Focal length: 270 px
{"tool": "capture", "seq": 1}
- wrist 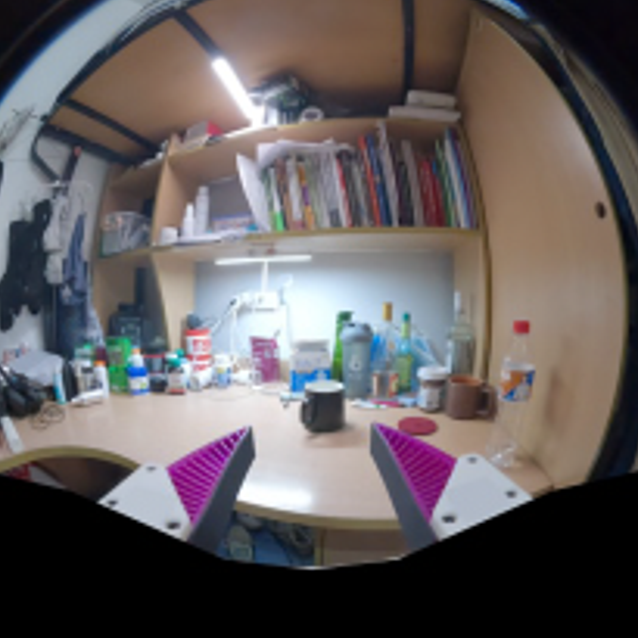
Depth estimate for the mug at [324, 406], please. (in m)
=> 0.563 metres
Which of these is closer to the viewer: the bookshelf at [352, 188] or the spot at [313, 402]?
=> the spot at [313, 402]
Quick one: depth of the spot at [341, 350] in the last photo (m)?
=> 0.849 metres
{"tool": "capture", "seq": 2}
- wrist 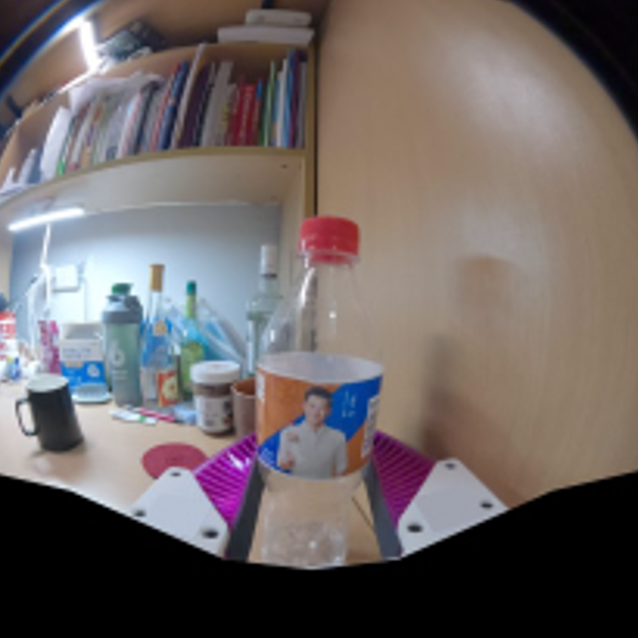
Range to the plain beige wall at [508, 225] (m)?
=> 0.101 metres
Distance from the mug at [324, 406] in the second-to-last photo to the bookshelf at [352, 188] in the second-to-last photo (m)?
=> 0.587 metres
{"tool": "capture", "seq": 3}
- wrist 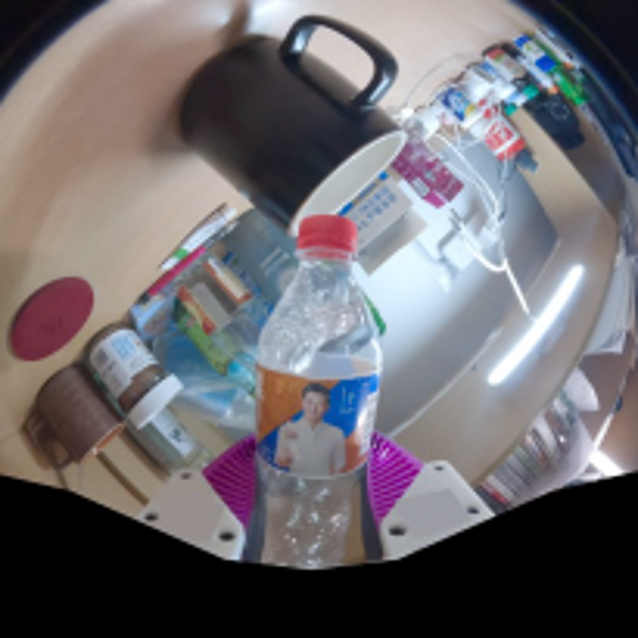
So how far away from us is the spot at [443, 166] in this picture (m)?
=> 0.415 metres
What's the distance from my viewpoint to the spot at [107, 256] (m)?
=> 0.159 metres
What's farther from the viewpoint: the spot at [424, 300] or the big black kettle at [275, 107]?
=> the spot at [424, 300]
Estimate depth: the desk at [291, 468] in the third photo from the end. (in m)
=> 0.412 metres
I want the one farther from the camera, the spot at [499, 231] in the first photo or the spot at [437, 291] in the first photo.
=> the spot at [437, 291] in the first photo
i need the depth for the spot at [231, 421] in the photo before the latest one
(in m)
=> 0.397 metres
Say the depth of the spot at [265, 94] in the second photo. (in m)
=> 0.418 metres
